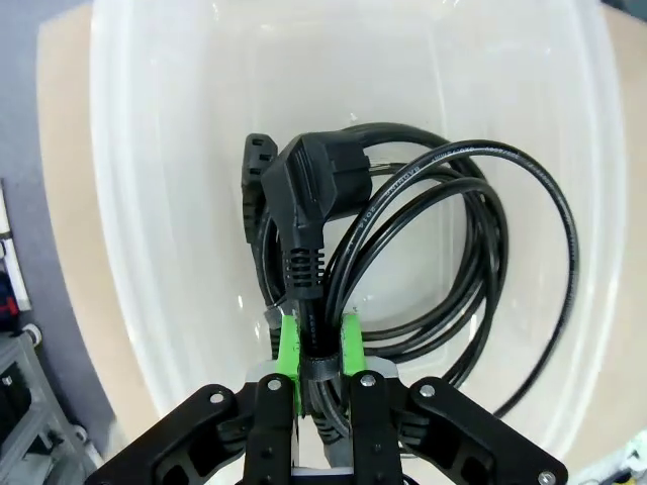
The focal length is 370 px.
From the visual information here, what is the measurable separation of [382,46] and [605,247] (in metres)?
0.27

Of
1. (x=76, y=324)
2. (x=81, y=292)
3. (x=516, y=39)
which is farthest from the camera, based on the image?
(x=76, y=324)

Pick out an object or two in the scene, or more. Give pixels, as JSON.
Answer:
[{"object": "thick cable", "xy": [487, 252]}]

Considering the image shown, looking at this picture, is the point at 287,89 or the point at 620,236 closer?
the point at 287,89

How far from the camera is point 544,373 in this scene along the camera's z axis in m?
0.30

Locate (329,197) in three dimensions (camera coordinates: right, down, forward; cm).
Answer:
(0.2, -1.8, 12.4)

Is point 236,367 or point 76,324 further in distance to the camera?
point 76,324

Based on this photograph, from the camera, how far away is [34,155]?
3.139 ft

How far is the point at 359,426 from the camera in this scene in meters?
0.09

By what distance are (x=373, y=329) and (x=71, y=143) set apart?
9.84 inches

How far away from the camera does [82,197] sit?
0.692 ft

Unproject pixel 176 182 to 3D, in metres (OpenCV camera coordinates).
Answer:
(-0.085, -0.039, 0.199)

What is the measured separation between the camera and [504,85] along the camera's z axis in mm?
205

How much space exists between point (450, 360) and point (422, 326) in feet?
0.23

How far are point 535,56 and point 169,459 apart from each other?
0.920 feet

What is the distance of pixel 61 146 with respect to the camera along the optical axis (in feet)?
0.66

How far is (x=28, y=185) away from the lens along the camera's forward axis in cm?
97.4

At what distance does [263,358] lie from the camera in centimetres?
24.3
